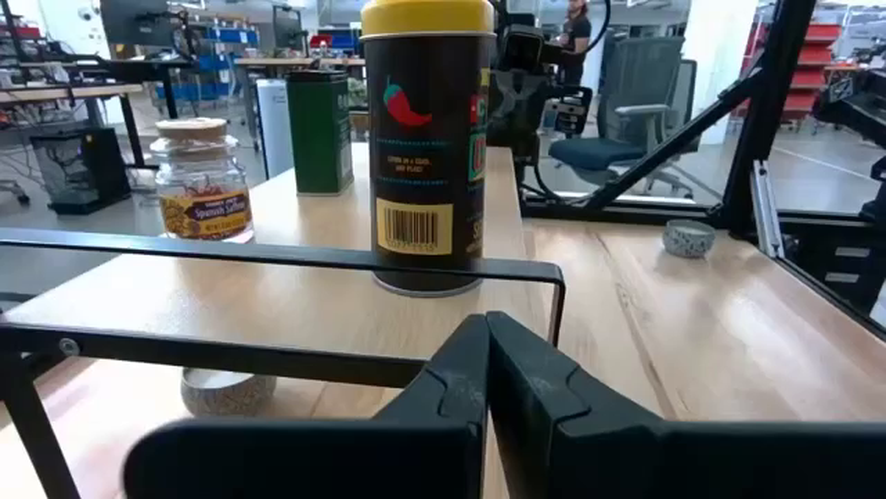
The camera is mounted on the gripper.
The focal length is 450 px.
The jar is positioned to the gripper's left.
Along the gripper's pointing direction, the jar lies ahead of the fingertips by 18.2 cm.
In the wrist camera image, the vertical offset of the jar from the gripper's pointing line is 0.3 cm up.
